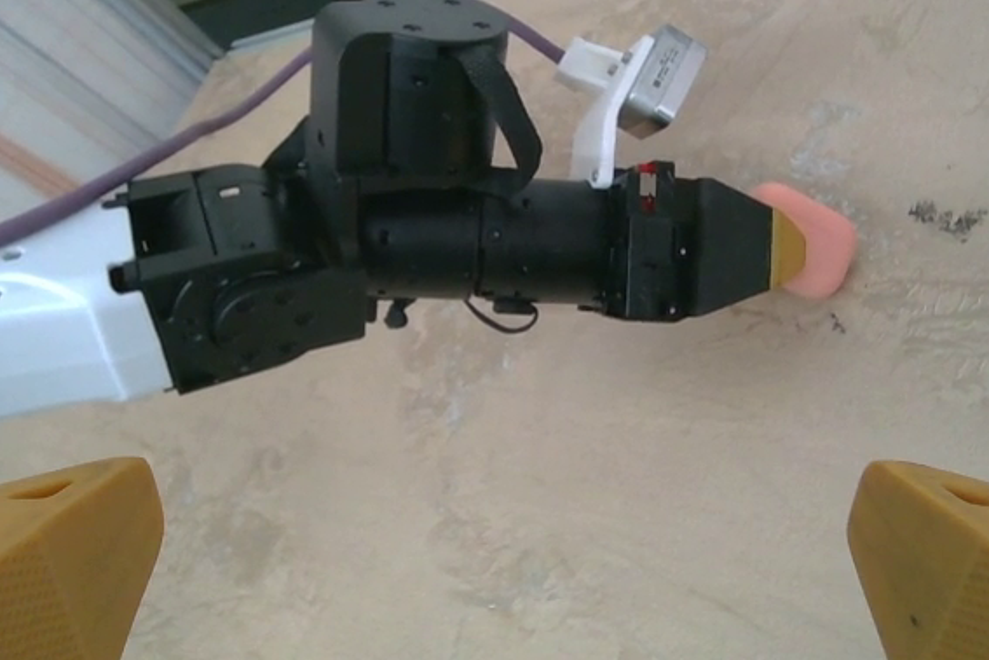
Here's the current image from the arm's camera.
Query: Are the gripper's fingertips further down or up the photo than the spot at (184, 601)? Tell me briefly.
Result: In the photo, the gripper's fingertips appear further up.
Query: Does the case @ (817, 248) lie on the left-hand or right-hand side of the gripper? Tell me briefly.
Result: Measured against the claw, the case @ (817, 248) lies right.
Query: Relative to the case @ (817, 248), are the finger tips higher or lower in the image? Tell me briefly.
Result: In the image, the finger tips appear lower than the case @ (817, 248).
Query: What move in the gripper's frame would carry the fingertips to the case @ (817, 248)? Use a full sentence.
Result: It's 15.0 cm to the right, 7.7 cm down and 22.6 cm forward in the gripper's frame.
